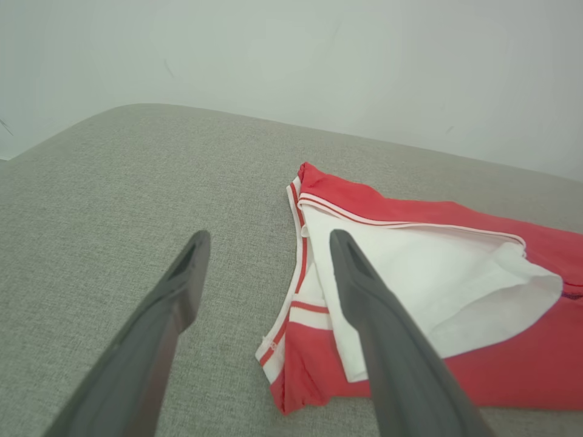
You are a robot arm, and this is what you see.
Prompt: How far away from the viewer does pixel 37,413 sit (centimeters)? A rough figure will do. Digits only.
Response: 12

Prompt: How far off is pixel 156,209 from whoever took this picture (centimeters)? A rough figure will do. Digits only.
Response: 23

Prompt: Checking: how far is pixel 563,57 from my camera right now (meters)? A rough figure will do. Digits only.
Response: 0.54

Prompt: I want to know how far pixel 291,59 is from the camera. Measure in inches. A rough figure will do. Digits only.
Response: 22

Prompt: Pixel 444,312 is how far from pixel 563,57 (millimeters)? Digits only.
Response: 645

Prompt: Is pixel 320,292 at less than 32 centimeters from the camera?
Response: Yes

